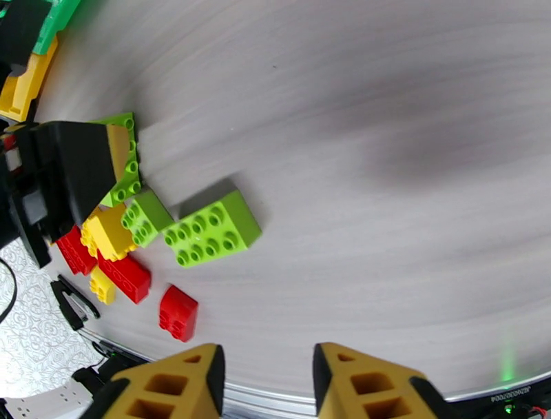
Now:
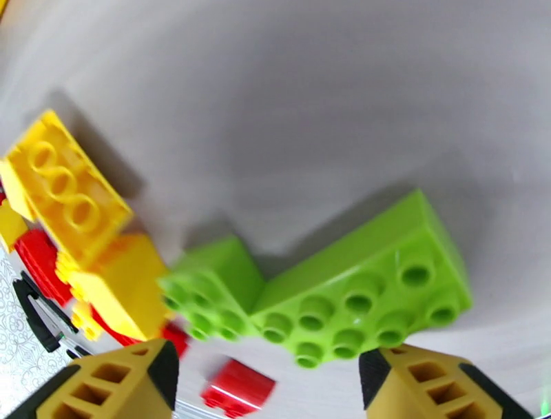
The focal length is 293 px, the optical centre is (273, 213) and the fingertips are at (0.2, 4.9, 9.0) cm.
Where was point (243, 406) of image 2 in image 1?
[180, 325]
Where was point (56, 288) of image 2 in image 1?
[81, 257]
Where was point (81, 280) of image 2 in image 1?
[90, 226]
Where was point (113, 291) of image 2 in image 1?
[103, 225]
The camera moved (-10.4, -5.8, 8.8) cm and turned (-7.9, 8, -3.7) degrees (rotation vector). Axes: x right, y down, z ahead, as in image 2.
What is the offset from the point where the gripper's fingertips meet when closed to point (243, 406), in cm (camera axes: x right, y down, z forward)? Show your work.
Match in image 1: (180, 325)
Lens distortion: too large to triangulate
Estimated depth ≈ 14.5 cm
Right of the camera ≈ -1.8 cm
Down from the camera ≈ 11.7 cm
From the fingertips = (right, down, depth) - fingertips = (-1.8, 11.7, 14.5) - (0.2, 4.9, 9.0) = (-2.0, 6.8, 5.5) cm
If I closed now, would that point be between the fingertips? no
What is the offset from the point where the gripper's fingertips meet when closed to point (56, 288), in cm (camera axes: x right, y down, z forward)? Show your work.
Match in image 1: (81, 257)
Lens distortion: too large to triangulate
Estimated depth ≈ 16.5 cm
Right of the camera ≈ -16.4 cm
Down from the camera ≈ 5.7 cm
From the fingertips = (right, down, depth) - fingertips = (-16.4, 5.7, 16.5) - (0.2, 4.9, 9.0) = (-16.6, 0.8, 7.5) cm
If I closed now, would that point be between the fingertips? no
